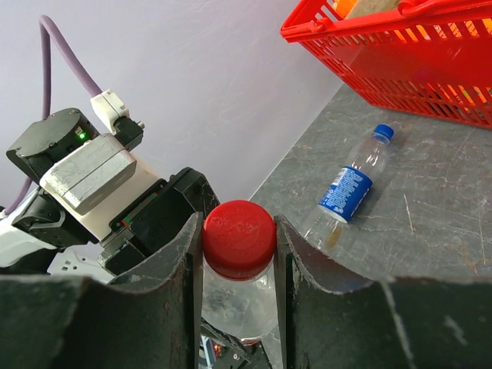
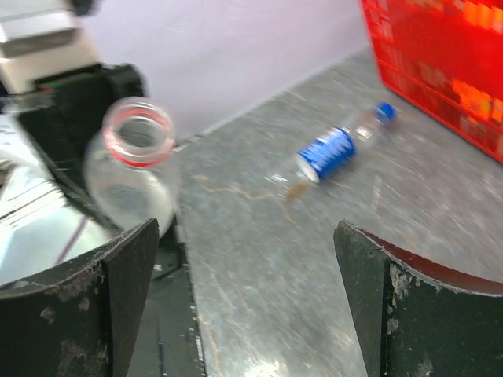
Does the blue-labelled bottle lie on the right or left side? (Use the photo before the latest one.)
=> Right.
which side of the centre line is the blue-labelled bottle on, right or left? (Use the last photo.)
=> Right.
